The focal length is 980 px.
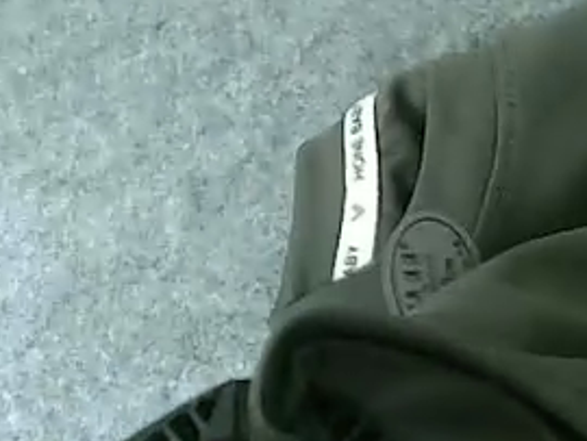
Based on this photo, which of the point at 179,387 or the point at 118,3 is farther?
the point at 118,3

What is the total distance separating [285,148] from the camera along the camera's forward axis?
306mm

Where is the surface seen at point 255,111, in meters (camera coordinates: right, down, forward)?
(-0.012, -0.035, 0.313)

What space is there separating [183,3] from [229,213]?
0.249 feet

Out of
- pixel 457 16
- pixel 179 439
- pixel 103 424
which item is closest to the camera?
pixel 179 439

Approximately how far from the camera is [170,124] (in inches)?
12.86

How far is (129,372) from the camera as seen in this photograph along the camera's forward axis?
0.318m

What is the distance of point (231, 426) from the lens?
123mm

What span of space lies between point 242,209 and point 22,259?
8.7 centimetres

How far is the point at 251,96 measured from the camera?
315mm

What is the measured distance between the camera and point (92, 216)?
1.097ft

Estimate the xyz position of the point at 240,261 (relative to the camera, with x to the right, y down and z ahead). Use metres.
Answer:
(-0.017, 0.013, 0.306)

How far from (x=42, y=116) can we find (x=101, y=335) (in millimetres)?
83

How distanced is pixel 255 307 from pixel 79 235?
73 mm

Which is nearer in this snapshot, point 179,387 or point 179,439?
point 179,439

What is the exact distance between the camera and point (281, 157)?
30.6 centimetres

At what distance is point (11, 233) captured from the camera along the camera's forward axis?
349mm
